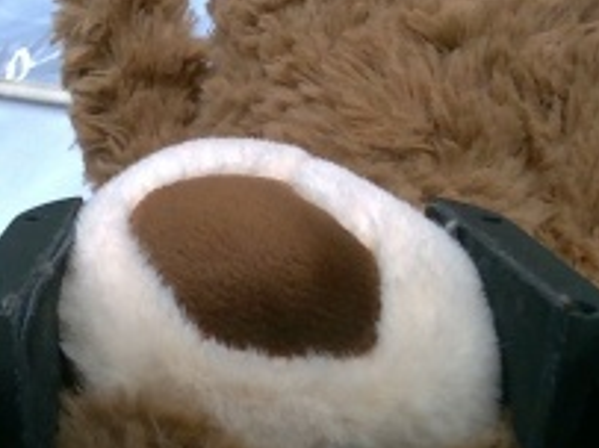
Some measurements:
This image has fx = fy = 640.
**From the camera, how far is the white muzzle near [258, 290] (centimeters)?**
7.9 centimeters

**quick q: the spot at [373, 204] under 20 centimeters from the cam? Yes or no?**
yes

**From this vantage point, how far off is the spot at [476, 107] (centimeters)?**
11.5 centimeters

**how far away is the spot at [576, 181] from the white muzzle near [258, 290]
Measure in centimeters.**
6.4 centimeters

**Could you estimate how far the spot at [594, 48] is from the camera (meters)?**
0.120 meters

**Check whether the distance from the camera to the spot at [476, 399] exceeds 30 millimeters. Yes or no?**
yes

